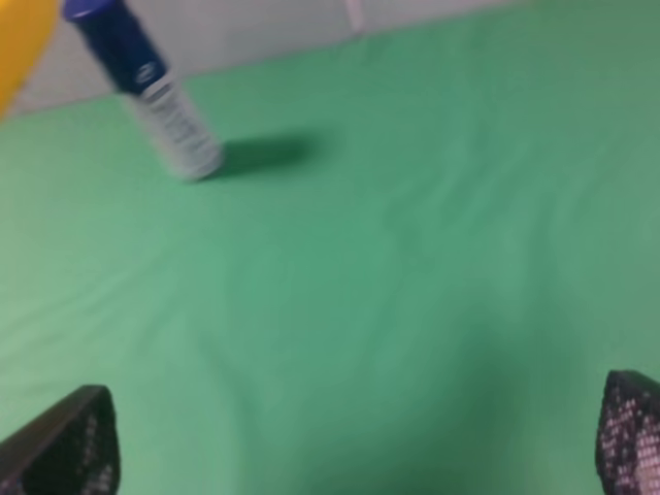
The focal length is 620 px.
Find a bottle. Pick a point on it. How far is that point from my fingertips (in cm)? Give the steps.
Where the fingertips would meet: pixel (352, 411), depth: about 12.0 cm
Bottle: pixel (154, 98), depth: about 49.9 cm
Ahead = object depth - fingertip depth = 49.9 - 12.0 = 37.9 cm
Right of the fingertips: about -14.3 cm
Down from the fingertips: about -15.3 cm
Straight-line distance = sqrt(ahead^2 + right^2 + down^2) = sqrt(37.9^2 + (-14.3)^2 + (-15.3)^2) = 43.3 cm
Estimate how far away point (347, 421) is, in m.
0.385
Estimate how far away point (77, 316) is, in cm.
50.6
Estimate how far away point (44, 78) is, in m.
0.686
